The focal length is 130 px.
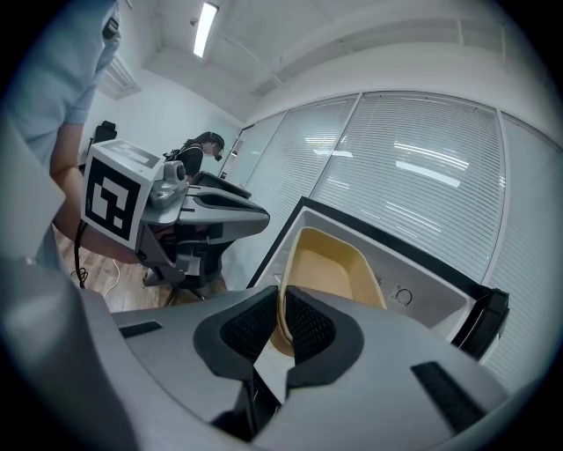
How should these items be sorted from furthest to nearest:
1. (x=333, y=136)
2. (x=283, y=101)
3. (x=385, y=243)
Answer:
1. (x=283, y=101)
2. (x=333, y=136)
3. (x=385, y=243)

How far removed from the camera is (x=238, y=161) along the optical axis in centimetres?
243.9

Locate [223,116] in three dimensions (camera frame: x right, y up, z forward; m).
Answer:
(-1.498, 2.743, 2.704)

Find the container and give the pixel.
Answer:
(330, 265)

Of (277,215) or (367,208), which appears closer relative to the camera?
(367,208)

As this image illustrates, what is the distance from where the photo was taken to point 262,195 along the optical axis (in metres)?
1.465

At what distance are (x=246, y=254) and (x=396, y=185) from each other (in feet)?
4.544

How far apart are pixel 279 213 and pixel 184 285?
95.8cm

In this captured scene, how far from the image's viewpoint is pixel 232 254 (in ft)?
5.306

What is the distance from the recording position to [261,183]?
154.8 cm

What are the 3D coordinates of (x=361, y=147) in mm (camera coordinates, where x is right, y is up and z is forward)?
(534, 513, 745)

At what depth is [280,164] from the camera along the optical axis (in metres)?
1.376

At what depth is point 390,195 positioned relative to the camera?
588 millimetres

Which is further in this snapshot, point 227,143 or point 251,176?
point 227,143

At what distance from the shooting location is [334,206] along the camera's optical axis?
819 mm

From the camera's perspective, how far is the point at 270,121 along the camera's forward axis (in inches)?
74.99

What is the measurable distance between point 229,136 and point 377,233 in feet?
13.004

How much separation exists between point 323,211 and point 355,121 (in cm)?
104.9
